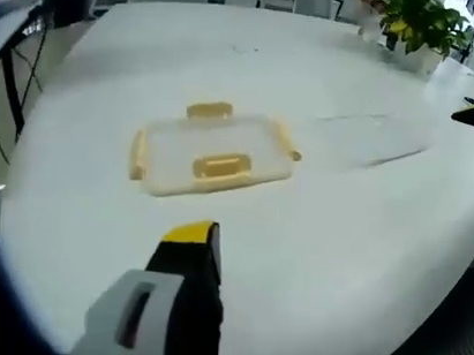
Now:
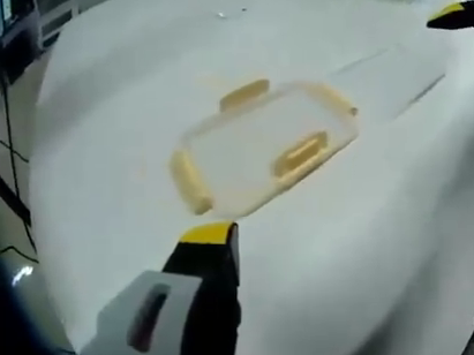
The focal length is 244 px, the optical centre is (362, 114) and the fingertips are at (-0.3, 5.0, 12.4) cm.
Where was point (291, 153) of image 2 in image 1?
[210, 161]
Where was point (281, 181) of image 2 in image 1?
[198, 182]
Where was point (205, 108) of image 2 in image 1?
[180, 111]
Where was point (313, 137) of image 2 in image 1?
[236, 156]
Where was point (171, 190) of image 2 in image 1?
[123, 154]
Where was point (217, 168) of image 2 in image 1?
[161, 155]
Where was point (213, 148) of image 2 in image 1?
[168, 140]
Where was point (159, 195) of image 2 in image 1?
[114, 153]
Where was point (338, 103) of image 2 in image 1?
[284, 143]
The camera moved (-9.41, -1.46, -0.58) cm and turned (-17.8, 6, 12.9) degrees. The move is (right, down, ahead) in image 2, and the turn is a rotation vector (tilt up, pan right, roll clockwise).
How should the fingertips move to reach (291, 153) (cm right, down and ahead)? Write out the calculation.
In image 1: (210, 161)
Lens distortion: too large to triangulate
Depth by eye ≈ 18.7 cm
Right of the camera ≈ -5.7 cm
Down from the camera ≈ 3.1 cm
From the fingertips = (right, down, depth) − fingertips = (-5.7, 3.1, 18.7) − (-0.3, 5.0, 12.4) = (-5.4, -1.9, 6.3) cm
If I closed now, would that point be between the fingertips? no
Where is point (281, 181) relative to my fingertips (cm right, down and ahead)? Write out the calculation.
In image 1: (198, 182)
Lens distortion: too large to triangulate
Depth by eye ≈ 18.9 cm
Right of the camera ≈ -6.6 cm
Down from the camera ≈ 5.5 cm
From the fingertips = (right, down, depth) − fingertips = (-6.6, 5.5, 18.9) − (-0.3, 5.0, 12.4) = (-6.3, 0.5, 6.5) cm
If I closed now, would that point be between the fingertips? no
